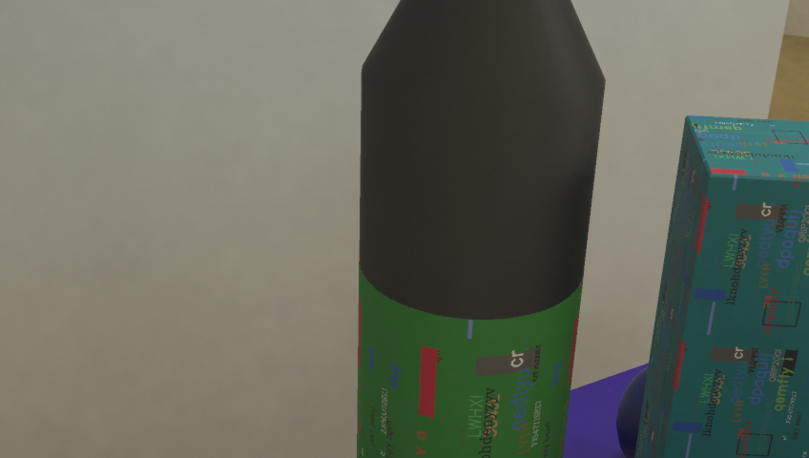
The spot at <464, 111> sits 37.8 cm from the camera.
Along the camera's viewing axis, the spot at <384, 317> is 43.0 cm out.
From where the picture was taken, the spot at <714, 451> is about 43.6 cm away.
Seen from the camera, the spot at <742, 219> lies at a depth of 39.2 cm.
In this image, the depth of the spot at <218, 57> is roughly 71.5 cm.
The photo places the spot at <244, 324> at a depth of 81.1 cm.
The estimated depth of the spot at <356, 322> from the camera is 86.4 cm.
